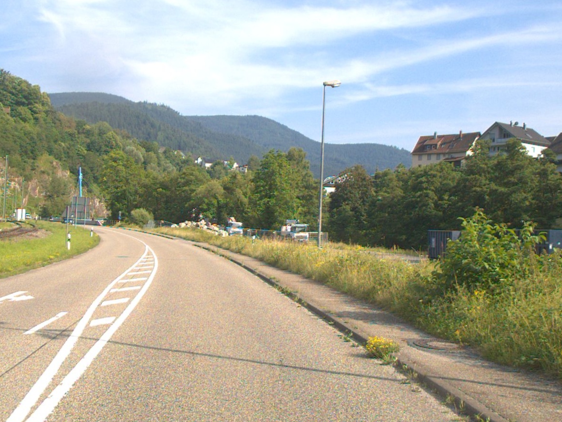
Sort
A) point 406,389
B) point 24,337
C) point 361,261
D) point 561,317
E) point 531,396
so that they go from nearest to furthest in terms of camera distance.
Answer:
point 531,396
point 406,389
point 561,317
point 24,337
point 361,261

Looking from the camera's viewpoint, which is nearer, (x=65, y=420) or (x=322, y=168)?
(x=65, y=420)

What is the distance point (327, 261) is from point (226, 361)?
15.0m

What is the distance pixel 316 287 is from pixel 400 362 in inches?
441

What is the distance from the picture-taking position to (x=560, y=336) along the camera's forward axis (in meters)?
8.84

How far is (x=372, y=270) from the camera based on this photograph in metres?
17.3

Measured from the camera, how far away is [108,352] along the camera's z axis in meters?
9.52

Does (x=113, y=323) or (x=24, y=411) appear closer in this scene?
(x=24, y=411)

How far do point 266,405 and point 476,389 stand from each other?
6.62ft

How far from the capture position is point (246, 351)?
393 inches

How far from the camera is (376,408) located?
6948 mm

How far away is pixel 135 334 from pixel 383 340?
3.67 meters

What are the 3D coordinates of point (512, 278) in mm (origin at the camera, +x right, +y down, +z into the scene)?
(3545, 997, 12135)

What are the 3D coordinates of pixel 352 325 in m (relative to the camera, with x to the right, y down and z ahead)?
(1.14, 1.75, 12.44)

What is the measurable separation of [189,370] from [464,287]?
5.63 metres

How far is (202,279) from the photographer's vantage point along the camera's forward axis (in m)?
24.4

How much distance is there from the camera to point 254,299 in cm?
1770

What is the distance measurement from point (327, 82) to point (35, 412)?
31136 millimetres

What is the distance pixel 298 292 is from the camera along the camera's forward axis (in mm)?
18618

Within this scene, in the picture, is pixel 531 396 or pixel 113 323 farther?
pixel 113 323

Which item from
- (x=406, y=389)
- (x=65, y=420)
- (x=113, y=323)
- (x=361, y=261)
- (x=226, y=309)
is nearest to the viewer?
(x=65, y=420)

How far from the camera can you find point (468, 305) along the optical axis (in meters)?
11.6

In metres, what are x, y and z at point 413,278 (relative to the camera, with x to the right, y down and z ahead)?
(2.55, 1.26, 15.19)
